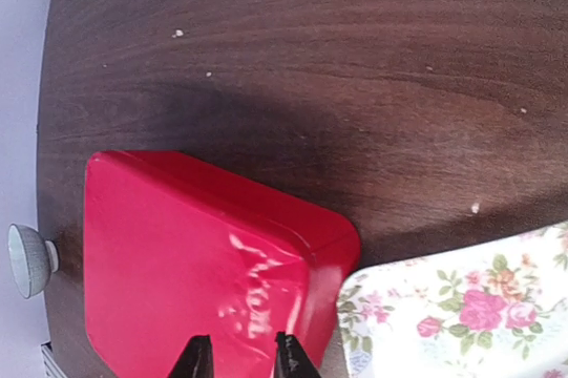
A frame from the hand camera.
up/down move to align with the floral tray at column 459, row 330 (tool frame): 0.052 metres down.
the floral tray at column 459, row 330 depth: 0.145 metres.
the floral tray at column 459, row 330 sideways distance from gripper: 0.113 metres to the right.
